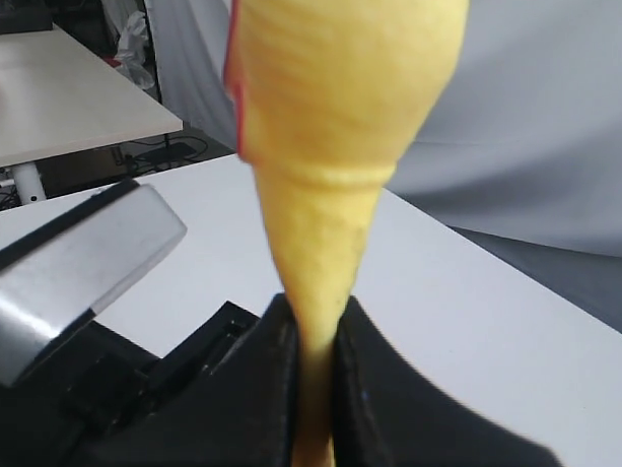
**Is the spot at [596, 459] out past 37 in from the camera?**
No

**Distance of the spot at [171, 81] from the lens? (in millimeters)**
2722 mm

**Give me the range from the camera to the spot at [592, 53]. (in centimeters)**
73.9 cm

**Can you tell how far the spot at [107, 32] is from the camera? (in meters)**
5.345 m

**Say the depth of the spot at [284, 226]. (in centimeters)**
10.0 cm

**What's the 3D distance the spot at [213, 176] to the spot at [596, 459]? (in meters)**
0.751 m

